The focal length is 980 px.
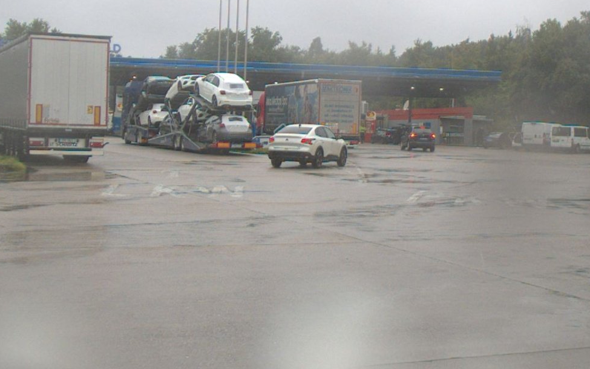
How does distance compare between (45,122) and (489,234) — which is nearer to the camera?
(489,234)

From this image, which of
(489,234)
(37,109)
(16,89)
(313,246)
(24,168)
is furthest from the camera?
(16,89)

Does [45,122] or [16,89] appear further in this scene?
[16,89]

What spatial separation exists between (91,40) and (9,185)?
5040mm

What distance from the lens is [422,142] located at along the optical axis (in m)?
65.5

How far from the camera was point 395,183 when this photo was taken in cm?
2575

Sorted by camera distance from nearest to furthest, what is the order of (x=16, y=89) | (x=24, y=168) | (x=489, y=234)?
(x=489, y=234) → (x=24, y=168) → (x=16, y=89)

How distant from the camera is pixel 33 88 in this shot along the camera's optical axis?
30634 millimetres

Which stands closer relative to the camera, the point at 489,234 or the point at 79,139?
the point at 489,234

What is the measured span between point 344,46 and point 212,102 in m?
11.4

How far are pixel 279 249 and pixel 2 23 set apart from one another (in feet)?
79.6

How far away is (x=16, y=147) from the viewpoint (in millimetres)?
30252

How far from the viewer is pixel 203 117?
47960mm

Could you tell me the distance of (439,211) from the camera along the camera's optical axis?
17552 millimetres

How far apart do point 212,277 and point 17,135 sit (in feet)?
73.3

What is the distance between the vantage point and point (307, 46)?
179ft

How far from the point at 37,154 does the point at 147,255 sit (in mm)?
21166

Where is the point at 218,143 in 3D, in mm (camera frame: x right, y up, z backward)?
(-3532, 1793, -44942)

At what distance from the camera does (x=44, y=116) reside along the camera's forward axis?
3095 centimetres

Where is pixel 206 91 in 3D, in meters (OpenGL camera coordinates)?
(-4.20, 4.18, -46.22)

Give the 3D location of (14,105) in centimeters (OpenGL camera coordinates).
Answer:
(-954, 257, -3349)

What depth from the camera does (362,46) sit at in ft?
180

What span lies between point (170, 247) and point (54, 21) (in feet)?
68.5
